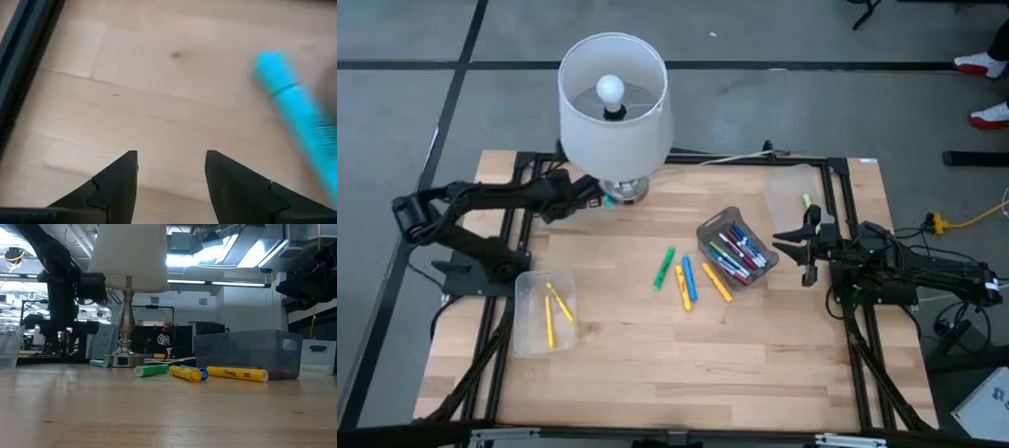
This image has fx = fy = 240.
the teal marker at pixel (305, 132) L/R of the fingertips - right
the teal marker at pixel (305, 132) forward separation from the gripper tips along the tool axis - 3.3 centimeters
